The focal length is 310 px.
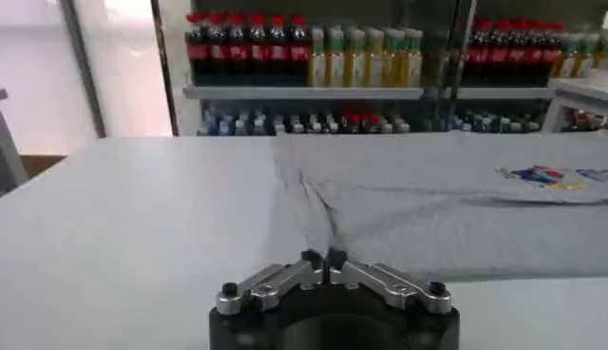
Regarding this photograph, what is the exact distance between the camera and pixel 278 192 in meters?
0.32

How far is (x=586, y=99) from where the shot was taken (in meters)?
0.95

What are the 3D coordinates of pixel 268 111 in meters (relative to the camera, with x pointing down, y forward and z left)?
(-0.294, 1.375, 0.161)

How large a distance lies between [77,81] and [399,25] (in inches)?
66.49

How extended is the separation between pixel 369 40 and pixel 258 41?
39.9cm

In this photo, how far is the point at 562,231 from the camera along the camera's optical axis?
26.8cm

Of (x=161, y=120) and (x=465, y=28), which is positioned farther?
(x=161, y=120)

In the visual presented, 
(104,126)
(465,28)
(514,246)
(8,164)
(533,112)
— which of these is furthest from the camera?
(104,126)

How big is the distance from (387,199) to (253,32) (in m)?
0.98

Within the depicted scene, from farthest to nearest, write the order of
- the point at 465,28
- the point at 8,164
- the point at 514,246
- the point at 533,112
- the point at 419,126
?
the point at 533,112
the point at 419,126
the point at 465,28
the point at 8,164
the point at 514,246

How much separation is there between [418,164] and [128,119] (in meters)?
1.84

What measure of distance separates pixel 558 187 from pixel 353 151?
231 millimetres

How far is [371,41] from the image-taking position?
44.64 inches

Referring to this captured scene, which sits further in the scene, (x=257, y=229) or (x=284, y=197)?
(x=284, y=197)

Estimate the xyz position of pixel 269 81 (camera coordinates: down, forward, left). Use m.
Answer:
(-0.358, 1.151, 0.131)

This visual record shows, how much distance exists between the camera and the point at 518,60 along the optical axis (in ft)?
3.91

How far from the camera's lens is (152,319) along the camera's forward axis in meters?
0.18

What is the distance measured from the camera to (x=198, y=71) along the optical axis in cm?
113.7

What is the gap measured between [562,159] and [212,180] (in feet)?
1.48

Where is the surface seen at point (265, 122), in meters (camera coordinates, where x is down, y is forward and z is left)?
(-0.224, 1.240, 0.156)

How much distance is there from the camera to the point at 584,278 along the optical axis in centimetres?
21.8

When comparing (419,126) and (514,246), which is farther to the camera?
(419,126)

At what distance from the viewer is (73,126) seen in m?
1.79
